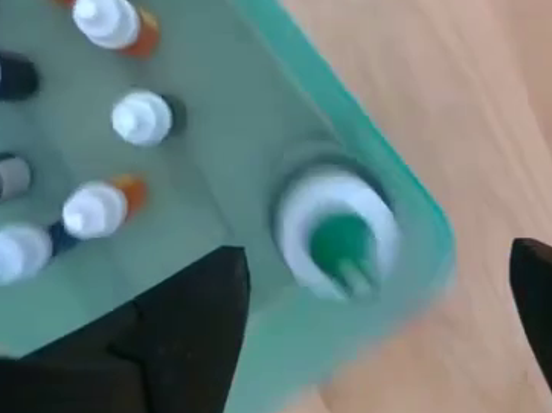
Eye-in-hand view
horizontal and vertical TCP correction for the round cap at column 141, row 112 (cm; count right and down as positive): [-7.7, -1.6]
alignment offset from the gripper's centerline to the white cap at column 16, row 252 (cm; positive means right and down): [-12.0, 2.9]
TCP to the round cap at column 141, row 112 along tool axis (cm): 6.9
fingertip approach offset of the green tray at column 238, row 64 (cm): 10.6
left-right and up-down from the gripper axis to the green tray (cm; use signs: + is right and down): [-5.0, -2.6]
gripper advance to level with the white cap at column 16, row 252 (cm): 5.1
